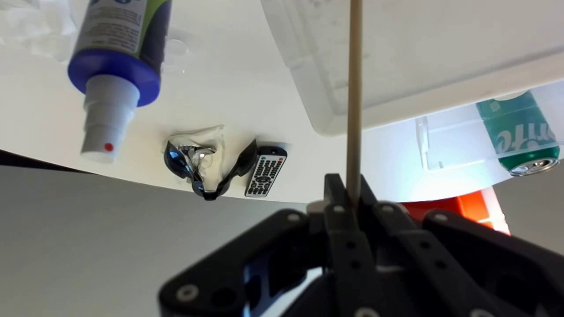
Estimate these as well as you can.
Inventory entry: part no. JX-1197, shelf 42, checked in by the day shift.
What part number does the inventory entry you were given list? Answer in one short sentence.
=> The part number listed is JX-1197.
does the spot at (355, 97) sit closer to the lens than pixel (251, 35) does
Reply YES or NO.
=> YES.
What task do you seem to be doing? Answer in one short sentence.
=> I seem to be holding a thin stick over a white table with various objects on it.
Which lies at a shorter distance from the camera: pixel (56, 31) or pixel (342, 187)? Reply in plain English.
=> Pixel (342, 187) is nearer.
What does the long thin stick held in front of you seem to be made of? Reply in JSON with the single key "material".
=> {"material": "wood"}
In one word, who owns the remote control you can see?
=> Unknown
